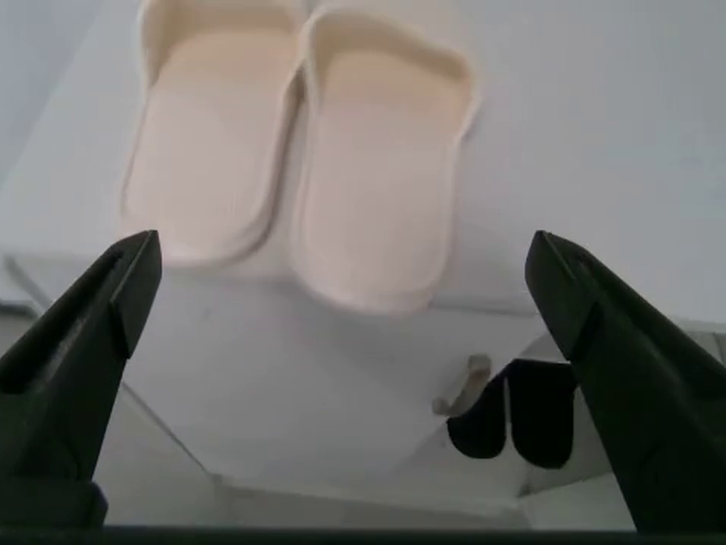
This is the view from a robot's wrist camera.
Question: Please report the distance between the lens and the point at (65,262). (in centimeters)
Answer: about 20.5 centimeters

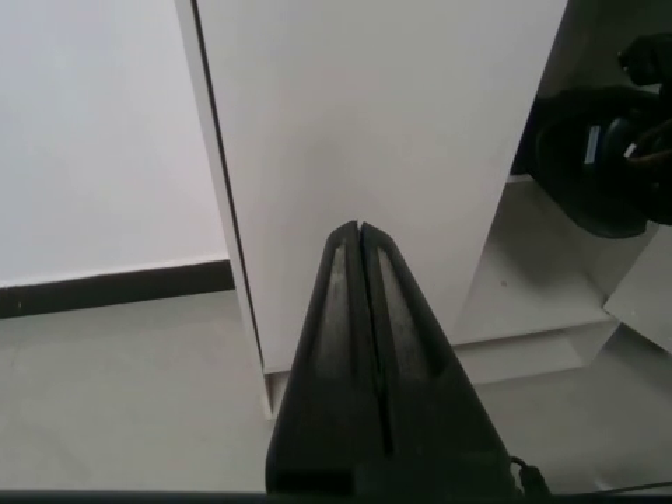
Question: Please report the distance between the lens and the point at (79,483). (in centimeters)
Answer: about 48.2 centimeters

